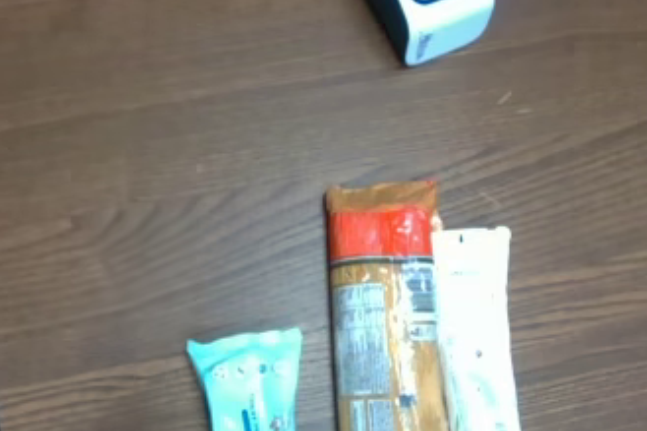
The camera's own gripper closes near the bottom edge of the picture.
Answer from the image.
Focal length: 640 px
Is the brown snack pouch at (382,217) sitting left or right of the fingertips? right
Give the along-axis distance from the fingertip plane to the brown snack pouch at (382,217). 374 mm
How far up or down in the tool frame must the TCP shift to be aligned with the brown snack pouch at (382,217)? 169 mm down
